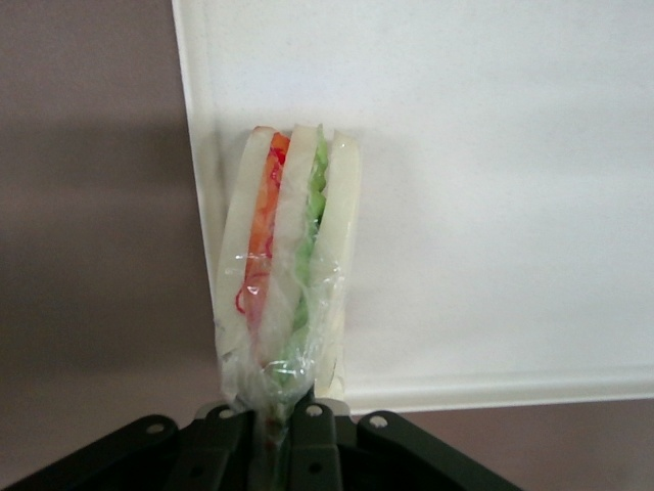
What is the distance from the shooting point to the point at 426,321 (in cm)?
25.0

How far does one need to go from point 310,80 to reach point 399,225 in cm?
9.0

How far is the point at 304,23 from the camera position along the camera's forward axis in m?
0.182

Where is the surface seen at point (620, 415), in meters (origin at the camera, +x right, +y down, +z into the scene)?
(0.217, 0.123, 0.294)

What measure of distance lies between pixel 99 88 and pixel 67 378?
181mm

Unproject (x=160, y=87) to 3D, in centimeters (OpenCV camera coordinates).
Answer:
(-8.1, -7.9, 19.0)

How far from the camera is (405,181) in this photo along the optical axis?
214 mm

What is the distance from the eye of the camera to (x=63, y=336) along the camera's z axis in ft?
0.784

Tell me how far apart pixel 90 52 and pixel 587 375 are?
35.4 centimetres

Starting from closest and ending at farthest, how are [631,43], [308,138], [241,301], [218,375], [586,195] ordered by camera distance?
[241,301]
[308,138]
[631,43]
[586,195]
[218,375]

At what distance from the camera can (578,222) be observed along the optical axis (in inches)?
9.02

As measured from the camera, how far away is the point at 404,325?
25.0 cm

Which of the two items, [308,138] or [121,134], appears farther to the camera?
[121,134]

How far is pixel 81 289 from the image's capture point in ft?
0.748

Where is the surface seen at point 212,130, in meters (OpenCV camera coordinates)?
(-0.059, -0.060, 0.197)

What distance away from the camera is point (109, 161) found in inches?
7.93

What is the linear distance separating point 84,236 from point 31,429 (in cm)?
15.1

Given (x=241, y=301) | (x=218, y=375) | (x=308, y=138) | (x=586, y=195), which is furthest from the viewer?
(x=218, y=375)

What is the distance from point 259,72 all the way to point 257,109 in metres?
0.017

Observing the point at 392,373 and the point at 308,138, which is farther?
the point at 392,373

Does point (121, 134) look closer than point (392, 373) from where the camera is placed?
Yes

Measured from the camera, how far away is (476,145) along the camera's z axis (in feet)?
0.684

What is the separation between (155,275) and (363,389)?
5.95 inches
